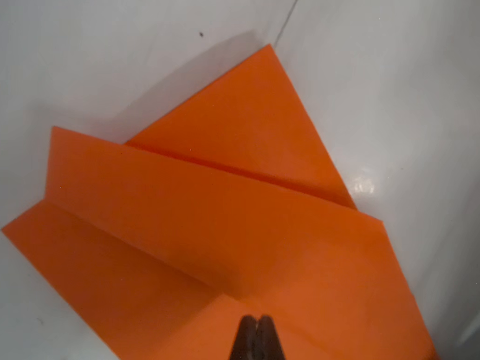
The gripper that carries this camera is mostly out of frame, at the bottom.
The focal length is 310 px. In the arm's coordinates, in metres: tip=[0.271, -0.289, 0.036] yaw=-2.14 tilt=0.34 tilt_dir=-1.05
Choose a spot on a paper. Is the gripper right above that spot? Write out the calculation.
Paper: pixel (224, 225)
Spot straight below the gripper: (244, 300)
Error right in the image ~ -0.006 m
Error up in the image ~ 0.027 m
Image right, in the arm's axes = (cos(yaw), sin(yaw)) = (cos(-2.14), sin(-2.14)) = (-0.539, -0.842)
Image up, in the arm's axes = (-sin(yaw), cos(yaw)) = (0.842, -0.539)
Move = error right * image right + error up * image up = -0.006 * (-0.539, -0.842) + 0.027 * (0.842, -0.539) = (0.026, -0.010) m
Goal = tip + move = (0.271, -0.289) + (0.026, -0.010) = (0.297, -0.299) m
Distance to move = sqrt(0.026**2 + (-0.010)**2) = 0.028 m
Lined up (within 0.02 m)? 0.028 >= 0.02, so no
